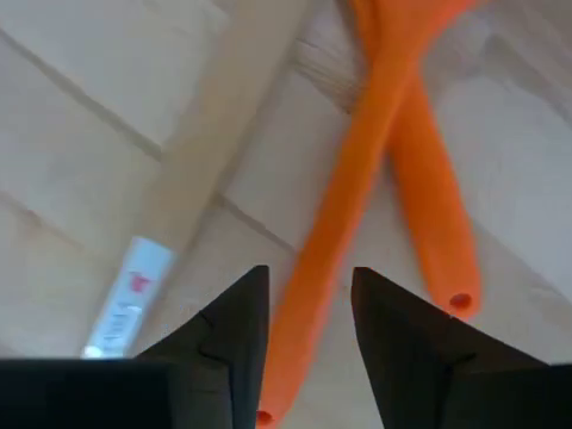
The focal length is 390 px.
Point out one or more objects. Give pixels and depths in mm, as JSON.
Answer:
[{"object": "wooden-handled spatula", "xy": [207, 142], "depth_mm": 119}]

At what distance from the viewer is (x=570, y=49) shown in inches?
4.46

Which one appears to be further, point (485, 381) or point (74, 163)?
point (74, 163)

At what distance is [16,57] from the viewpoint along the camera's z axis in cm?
11.4

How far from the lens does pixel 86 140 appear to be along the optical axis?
12.1cm

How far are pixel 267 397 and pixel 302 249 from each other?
56mm

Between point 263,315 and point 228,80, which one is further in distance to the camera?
point 228,80

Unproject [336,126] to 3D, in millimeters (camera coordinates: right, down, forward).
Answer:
(15, -27, 119)

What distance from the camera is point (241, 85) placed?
116 mm

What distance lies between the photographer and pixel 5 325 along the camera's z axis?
138mm

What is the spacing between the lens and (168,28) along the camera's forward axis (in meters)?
0.112

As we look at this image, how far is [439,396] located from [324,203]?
7.2 centimetres

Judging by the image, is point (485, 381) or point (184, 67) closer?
point (485, 381)

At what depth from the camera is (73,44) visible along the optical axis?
11.3cm

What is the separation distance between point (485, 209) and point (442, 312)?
2.49 inches

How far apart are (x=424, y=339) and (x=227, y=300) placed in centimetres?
3.8

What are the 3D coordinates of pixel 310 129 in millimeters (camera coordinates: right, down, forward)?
(7, -26, 119)

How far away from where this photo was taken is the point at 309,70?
0.377ft
